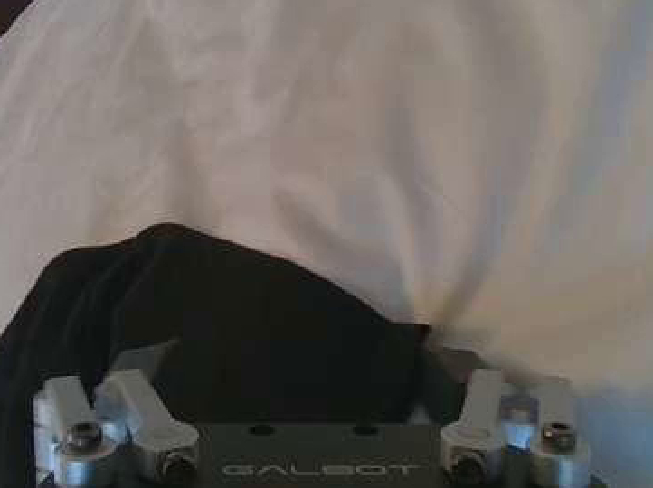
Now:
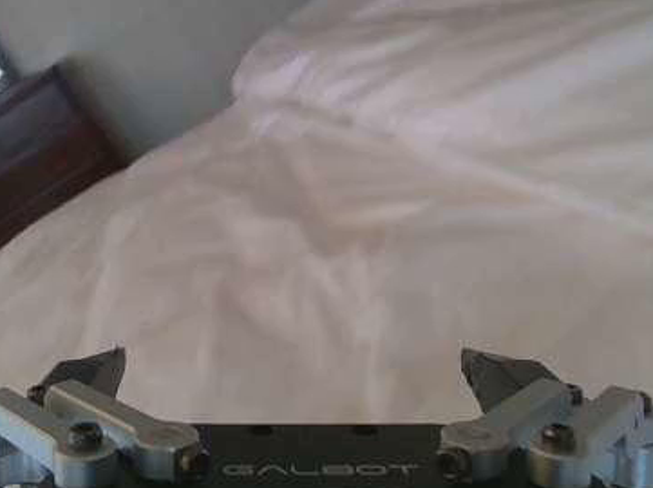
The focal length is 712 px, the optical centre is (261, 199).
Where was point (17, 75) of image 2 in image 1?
out of view
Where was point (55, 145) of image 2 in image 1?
out of view
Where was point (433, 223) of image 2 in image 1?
out of view
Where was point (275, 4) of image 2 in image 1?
out of view
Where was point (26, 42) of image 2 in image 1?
out of view
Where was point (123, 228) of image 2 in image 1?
out of view
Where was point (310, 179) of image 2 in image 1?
out of view
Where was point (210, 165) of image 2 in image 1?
out of view
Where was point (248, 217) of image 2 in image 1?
out of view
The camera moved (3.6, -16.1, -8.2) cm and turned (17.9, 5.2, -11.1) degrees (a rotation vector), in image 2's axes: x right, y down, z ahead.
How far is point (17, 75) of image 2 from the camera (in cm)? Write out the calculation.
Same point in image 1: out of view, so can't triangulate
Estimated depth ~ 327.9 cm
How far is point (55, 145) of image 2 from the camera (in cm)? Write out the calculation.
Same point in image 1: out of view, so can't triangulate
Estimated depth ~ 294.1 cm
